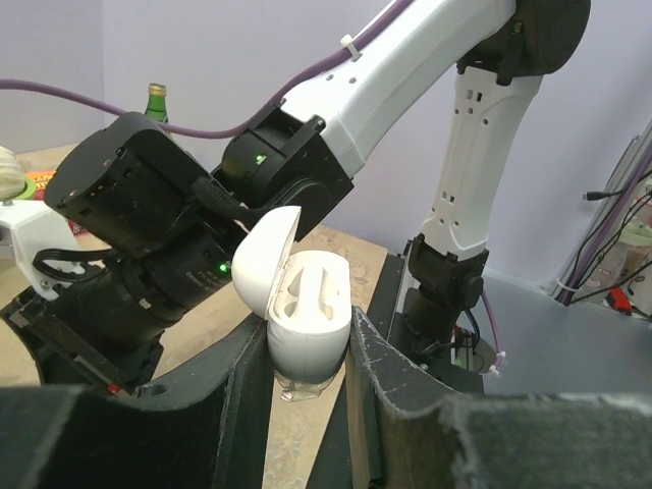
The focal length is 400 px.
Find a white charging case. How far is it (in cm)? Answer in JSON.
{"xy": [300, 290], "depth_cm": 11.8}
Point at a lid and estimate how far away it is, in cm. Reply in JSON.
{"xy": [261, 255], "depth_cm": 11.3}
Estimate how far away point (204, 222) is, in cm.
24.0
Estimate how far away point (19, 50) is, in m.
0.665
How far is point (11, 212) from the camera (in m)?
0.243
